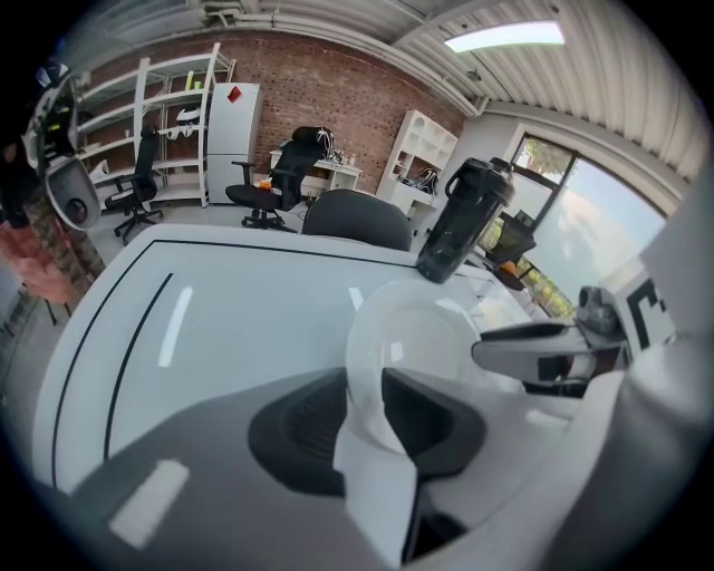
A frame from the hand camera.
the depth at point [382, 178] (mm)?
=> 2688 mm
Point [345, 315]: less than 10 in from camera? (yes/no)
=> Yes
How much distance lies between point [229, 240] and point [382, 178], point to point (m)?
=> 3.143 m
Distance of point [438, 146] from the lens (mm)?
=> 2276 mm
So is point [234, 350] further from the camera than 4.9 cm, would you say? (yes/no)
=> Yes
